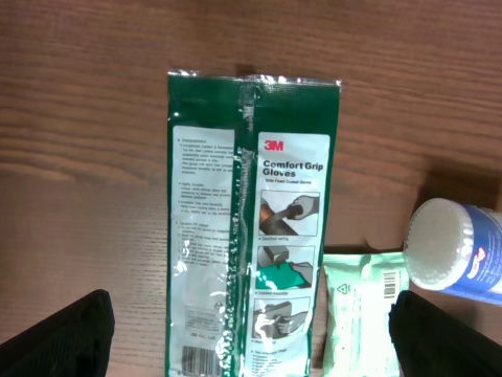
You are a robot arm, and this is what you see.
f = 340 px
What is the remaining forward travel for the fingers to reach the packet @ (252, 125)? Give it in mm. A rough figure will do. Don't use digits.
Two hundred millimetres

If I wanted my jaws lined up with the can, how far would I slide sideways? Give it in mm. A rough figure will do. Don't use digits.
One hundred sixty-nine millimetres to the right

